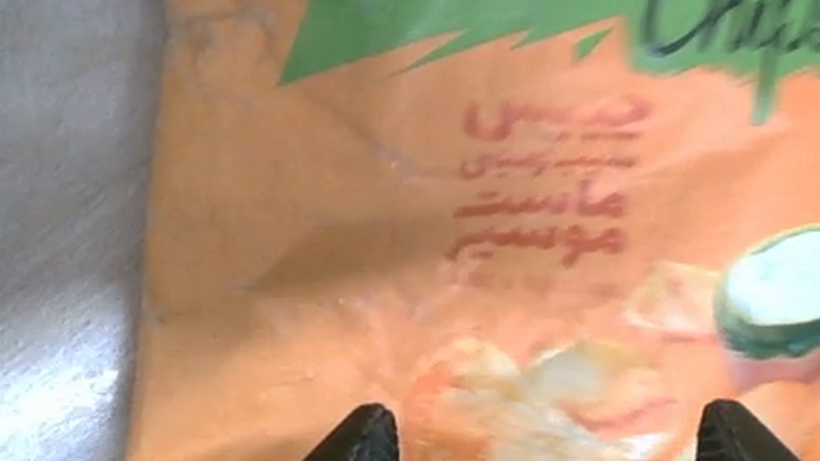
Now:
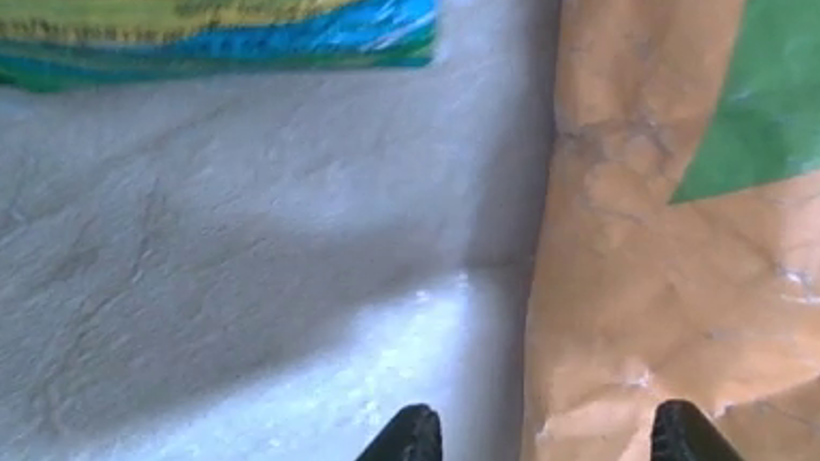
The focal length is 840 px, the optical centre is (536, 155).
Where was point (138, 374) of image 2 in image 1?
[3, 184]
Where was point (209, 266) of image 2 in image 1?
[65, 83]
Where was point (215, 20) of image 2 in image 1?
out of view
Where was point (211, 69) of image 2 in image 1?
out of view
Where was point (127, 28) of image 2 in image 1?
out of view
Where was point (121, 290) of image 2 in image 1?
out of view
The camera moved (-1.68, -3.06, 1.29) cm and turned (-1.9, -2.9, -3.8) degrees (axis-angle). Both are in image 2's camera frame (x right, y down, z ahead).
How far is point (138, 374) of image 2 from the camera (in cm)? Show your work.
Same point in image 1: (3, 184)
Lens distortion: small
With the camera's turn undone = (3, 184) rotated by (1.9, 2.9, 3.8) degrees = (61, 123)
Shift in y = 123 - 374 = -251 px
Pixels from centre = 123 - 155 = -32 px
Depth = (focal length * move down - pixels from centre * move ahead) / shift = (840 * (-3.06) - (-32) * 1.29) / (-251) = (-2570.4 - (-41.28)) / (-251) = -2529.12 / (-251) = 10.1 cm
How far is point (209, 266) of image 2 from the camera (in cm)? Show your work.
Same point in image 1: (65, 83)
Lens distortion: small
With the camera's turn undone = (65, 83) rotated by (1.9, 2.9, 3.8) degrees = (124, 28)
Shift in y = 28 - 266 = -238 px
Pixels from centre = 28 - 155 = -127 px
Depth = (focal length * move down - pixels from centre * move ahead) / shift = (840 * (-3.06) - (-127) * 1.29) / (-238) = (-2570.4 - (-163.83)) / (-238) = -2406.57 / (-238) = 10.1 cm
